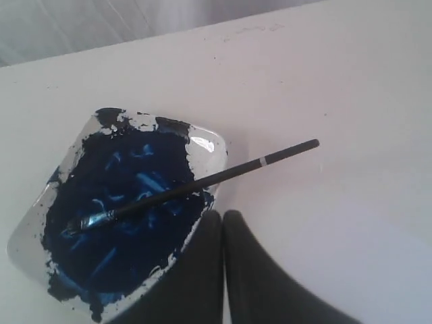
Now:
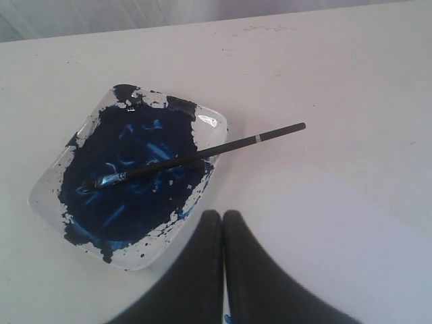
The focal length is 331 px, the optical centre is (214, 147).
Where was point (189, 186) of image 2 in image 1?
[187, 222]
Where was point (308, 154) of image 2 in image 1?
[323, 175]
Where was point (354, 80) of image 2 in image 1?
[368, 82]
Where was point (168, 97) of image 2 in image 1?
[157, 118]
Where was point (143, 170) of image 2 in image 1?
[133, 206]
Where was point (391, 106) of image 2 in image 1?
[416, 111]
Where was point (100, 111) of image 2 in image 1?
[83, 140]
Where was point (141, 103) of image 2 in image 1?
[128, 127]
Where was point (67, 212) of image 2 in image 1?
[51, 260]
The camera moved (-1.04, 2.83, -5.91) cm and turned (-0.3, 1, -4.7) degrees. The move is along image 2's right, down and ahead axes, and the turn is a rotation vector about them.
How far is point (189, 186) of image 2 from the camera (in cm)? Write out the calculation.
In image 1: (187, 222)
Lens distortion: small
Without the rotation = (187, 222) rotated by (0.3, -1, 4.7) degrees = (175, 218)
Parallax in y = 218 - 186 = 32 px
Pixels from centre = 218 - 147 = 71 px
Depth = (focal length * move down - pixels from centre * move ahead) / parallax = (331 * 2.83 - 71 * (-5.91)) / 32 = (936.73 - (-419.61)) / 32 = 1356.34 / 32 = 42.4 cm
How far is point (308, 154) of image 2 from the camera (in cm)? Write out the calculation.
In image 1: (323, 175)
Lens distortion: small
Without the rotation = (323, 175) rotated by (0.3, -1, 4.7) degrees = (314, 182)
Parallax in y = 182 - 154 = 28 px
Pixels from centre = 182 - 147 = 35 px
Depth = (focal length * move down - pixels from centre * move ahead) / parallax = (331 * 2.83 - 35 * (-5.91)) / 28 = (936.73 - (-206.85)) / 28 = 1143.58 / 28 = 40.8 cm
